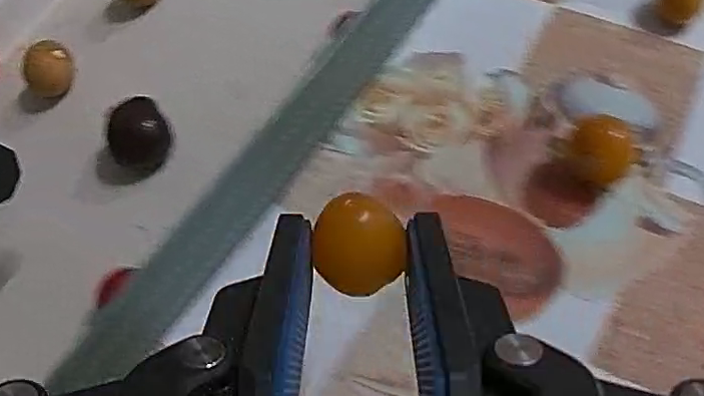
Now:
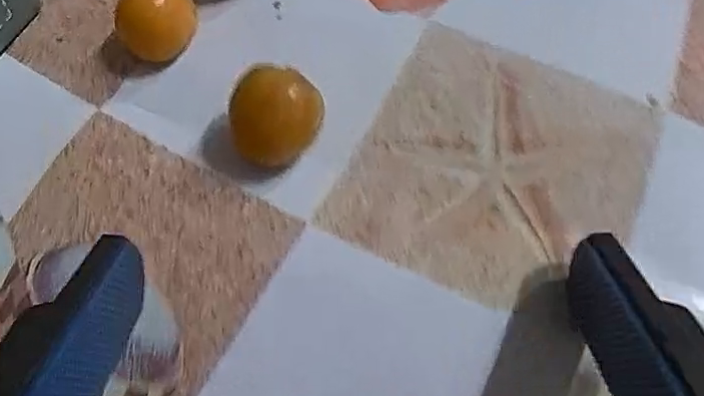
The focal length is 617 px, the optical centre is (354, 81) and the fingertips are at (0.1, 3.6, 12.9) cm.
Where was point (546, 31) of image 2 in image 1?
out of view
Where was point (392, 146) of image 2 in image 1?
out of view
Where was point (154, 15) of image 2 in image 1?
out of view
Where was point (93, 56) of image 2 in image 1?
out of view
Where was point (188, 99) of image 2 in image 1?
out of view
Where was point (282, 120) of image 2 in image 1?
out of view
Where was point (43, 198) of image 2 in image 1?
[539, 55]
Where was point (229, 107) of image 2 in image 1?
out of view
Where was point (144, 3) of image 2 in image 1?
out of view
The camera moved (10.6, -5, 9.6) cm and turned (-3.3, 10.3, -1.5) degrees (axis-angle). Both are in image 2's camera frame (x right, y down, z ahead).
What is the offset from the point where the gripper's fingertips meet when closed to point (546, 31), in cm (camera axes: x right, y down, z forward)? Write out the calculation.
Same point in image 1: out of view, so can't triangulate
Estimated depth: about 15.5 cm
Right of the camera: about 5.0 cm
Down from the camera: about -1.3 cm
Offset = (right, down, depth) - fingertips = (5.0, -1.3, 15.5) - (0.1, 3.6, 12.9) = (4.9, -4.9, 2.6) cm
Between the fingers? no
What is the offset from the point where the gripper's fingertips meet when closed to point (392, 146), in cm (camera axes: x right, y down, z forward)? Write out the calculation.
Same point in image 1: out of view, so can't triangulate
Estimated depth: about 13.9 cm
Right of the camera = (x - centre x) * depth / focal length = (392 - 354) * 13.9 / 617 = 0.9 cm
Down from the camera = (y - centre y) * depth / focal length = (146 - 81) * 13.9 / 617 = 1.5 cm
Offset = (right, down, depth) - fingertips = (0.9, 1.5, 13.9) - (0.1, 3.6, 12.9) = (0.8, -2.1, 1.0) cm
Between the fingers? no
